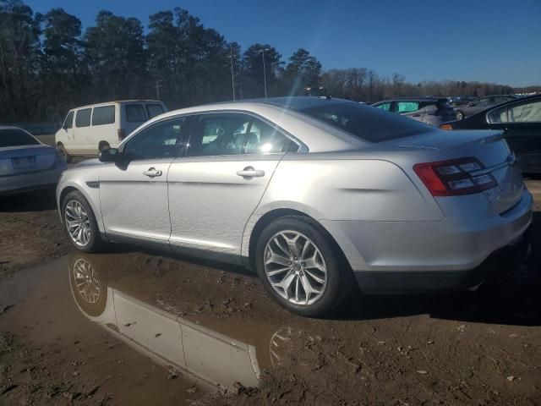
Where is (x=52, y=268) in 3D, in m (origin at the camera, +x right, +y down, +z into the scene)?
(-2.21, 0.66, 4.77)

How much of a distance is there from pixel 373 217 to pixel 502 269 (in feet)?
2.83

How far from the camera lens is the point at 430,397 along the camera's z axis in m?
2.34

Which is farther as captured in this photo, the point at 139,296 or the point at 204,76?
the point at 204,76

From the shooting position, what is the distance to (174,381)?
2645mm

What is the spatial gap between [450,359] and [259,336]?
1.18 m

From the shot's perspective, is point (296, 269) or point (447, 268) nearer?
point (447, 268)

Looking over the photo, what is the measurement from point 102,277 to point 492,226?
3.36m

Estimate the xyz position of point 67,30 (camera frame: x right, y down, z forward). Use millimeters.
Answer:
(-24139, -20526, 55844)

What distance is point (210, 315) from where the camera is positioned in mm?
3467

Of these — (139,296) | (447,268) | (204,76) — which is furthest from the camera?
(204,76)

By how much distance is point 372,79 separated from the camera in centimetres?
7131

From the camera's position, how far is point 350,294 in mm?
3105

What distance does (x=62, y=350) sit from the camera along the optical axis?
3.07 metres

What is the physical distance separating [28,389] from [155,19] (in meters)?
65.2

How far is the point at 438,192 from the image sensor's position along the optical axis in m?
2.69

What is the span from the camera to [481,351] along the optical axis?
271 cm

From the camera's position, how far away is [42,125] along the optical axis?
41.1 metres

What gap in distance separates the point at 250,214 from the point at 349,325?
1.03 m

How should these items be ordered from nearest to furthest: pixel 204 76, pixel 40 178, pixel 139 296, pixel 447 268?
pixel 447 268
pixel 139 296
pixel 40 178
pixel 204 76

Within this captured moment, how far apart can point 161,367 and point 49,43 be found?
207ft

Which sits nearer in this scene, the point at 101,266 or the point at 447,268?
the point at 447,268

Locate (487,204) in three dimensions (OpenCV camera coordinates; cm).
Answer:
(128, 1, 277)
